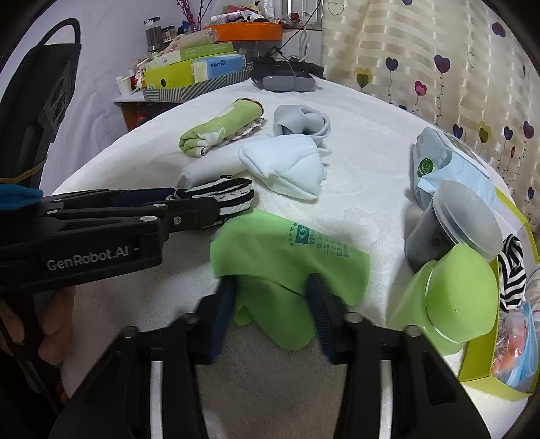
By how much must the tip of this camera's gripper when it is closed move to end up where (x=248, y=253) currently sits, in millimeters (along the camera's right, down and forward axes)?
(-13, -19, 1)

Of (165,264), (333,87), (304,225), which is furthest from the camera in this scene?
(333,87)

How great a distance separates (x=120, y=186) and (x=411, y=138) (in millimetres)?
439

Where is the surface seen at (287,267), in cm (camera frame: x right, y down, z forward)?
(1.2, 2.5, 12.8)

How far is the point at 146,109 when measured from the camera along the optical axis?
76.4cm

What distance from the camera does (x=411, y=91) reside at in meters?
0.431

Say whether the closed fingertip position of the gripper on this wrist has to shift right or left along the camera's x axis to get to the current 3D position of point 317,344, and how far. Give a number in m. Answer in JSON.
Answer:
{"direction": "right", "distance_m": 0.027}

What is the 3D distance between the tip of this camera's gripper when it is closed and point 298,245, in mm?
31

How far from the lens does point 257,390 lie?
86 mm

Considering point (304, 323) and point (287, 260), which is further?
point (287, 260)

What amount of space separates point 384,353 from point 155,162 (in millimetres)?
268

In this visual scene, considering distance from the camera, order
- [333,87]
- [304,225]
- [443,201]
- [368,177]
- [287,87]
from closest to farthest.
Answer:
1. [443,201]
2. [304,225]
3. [368,177]
4. [287,87]
5. [333,87]

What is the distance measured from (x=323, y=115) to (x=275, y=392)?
21.6 cm

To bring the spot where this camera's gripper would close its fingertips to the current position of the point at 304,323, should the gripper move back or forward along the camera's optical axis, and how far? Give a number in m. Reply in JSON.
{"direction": "back", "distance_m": 0.020}

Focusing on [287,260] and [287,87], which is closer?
[287,260]

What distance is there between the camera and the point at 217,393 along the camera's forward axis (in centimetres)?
8.3

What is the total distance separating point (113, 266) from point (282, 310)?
9.1cm

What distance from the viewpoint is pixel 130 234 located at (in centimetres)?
6.2

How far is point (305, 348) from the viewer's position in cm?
10.1

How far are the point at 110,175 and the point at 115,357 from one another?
0.789ft

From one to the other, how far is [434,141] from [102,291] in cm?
34.4

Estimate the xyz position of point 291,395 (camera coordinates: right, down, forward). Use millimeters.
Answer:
(13, 91, 83)

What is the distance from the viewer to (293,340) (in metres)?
0.103

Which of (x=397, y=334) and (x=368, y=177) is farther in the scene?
(x=368, y=177)

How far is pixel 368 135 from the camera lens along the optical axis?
0.261 meters

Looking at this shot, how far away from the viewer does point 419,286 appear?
88 mm

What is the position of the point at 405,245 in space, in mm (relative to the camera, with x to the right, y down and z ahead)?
(112, 15, 144)
